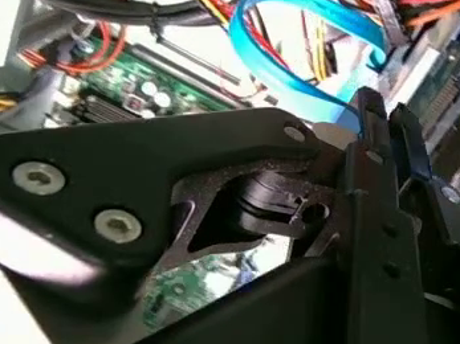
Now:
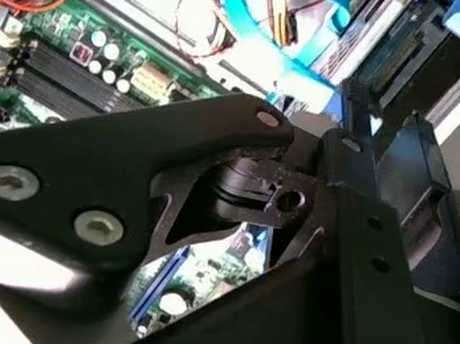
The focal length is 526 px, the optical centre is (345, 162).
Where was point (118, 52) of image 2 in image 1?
[168, 99]
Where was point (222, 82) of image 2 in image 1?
hidden
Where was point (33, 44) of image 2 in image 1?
[91, 99]
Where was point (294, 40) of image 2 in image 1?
[335, 73]
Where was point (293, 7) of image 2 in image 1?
[330, 37]
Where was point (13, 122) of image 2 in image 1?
hidden
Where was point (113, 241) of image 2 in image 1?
on the gripper
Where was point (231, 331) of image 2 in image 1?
on the gripper
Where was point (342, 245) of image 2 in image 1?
on the gripper
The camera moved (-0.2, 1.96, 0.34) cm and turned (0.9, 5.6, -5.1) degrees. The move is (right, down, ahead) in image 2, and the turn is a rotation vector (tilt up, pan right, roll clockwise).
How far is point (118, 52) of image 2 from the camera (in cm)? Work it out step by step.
Same point in image 1: (168, 99)
Lens distortion: small
Without the rotation = (168, 99) rotated by (-0.9, -5.6, 5.1) degrees = (115, 87)
Shift in y = 87 - 52 = 35 px
Pixels from centre = 87 - 162 = -75 px
Depth = (focal length * move down - pixels from centre * move ahead) / shift = (526 * 1.96 - (-75) * 0.34) / 35 = (1030.96 - (-25.5)) / 35 = 1056.46 / 35 = 30.2 cm
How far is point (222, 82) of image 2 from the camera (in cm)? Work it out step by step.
Same point in image 1: hidden, so can't triangulate
Depth: about 32.6 cm
